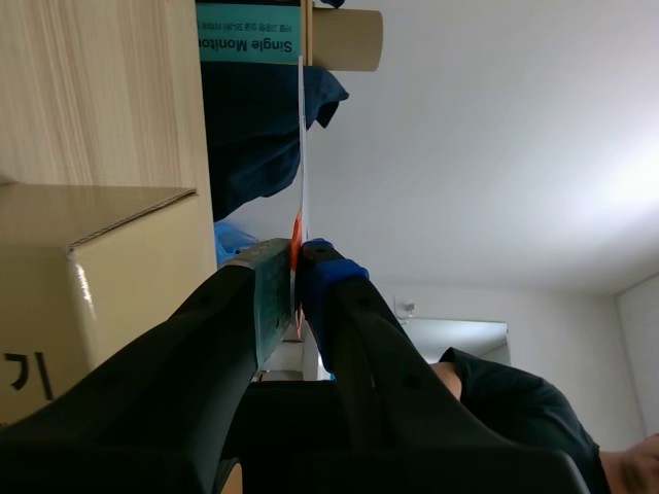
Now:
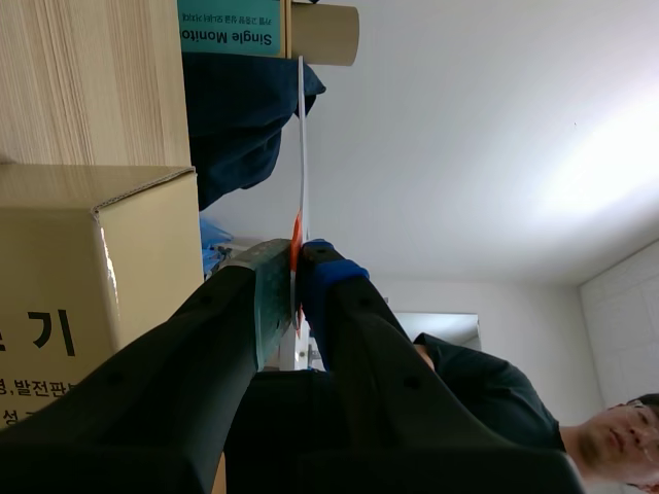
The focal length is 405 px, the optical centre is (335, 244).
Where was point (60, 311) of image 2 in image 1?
[37, 354]
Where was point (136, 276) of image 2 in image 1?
[123, 313]
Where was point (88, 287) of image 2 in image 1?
[65, 330]
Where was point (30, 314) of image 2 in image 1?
[7, 356]
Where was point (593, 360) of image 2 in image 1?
[632, 375]
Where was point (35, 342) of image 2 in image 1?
[13, 384]
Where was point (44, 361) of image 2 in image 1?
[21, 403]
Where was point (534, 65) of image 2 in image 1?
[570, 66]
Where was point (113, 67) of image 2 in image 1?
[126, 80]
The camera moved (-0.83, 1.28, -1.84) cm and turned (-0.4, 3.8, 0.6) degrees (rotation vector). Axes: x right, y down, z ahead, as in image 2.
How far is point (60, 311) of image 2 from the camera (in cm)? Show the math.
In image 1: (37, 354)
Lens distortion: small
Corrected for the turn = (37, 354) rotated by (0.4, -3.8, -0.6) degrees = (-5, 360)
Shift in x = -5 - 60 = -65 px
Pixels from centre = -5 - 335 = -340 px
Depth = (focal length × move right - pixels from centre × move ahead) / shift = (405 × (-0.83) - (-340) × (-1.84)) / (-65) = (-336.15 - 625.6) / (-65) = -961.75 / (-65) = 14.8 cm
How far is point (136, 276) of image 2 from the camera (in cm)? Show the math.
In image 1: (123, 313)
Lens distortion: small
Corrected for the turn = (123, 313) rotated by (0.4, -3.8, -0.6) degrees = (89, 315)
Shift in x = 89 - 136 = -47 px
Pixels from centre = 89 - 335 = -246 px
Depth = (focal length × move right - pixels from centre × move ahead) / shift = (405 × (-0.83) - (-246) × (-1.84)) / (-47) = (-336.15 - 452.64) / (-47) = -788.79 / (-47) = 16.8 cm
